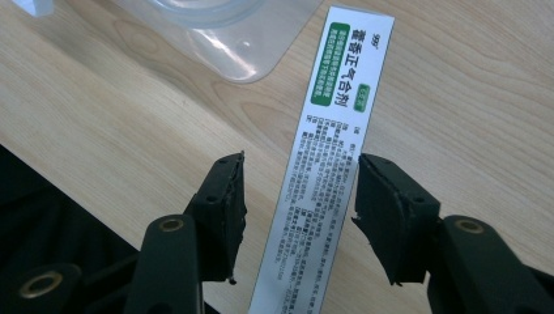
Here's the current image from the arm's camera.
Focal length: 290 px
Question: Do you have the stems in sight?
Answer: no

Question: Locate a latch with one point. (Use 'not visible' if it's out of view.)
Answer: not visible

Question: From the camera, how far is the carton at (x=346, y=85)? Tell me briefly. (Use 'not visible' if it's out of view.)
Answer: I'd estimate 4.6 inches.

